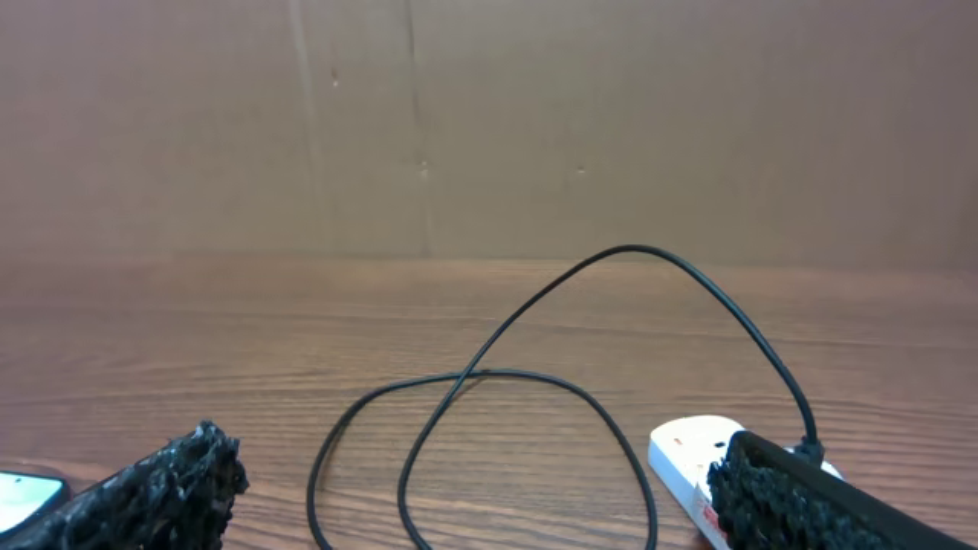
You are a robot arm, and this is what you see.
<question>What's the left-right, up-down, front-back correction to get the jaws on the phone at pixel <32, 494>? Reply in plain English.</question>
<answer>Head 28.7 cm left, 18.6 cm down and 15.2 cm forward.</answer>
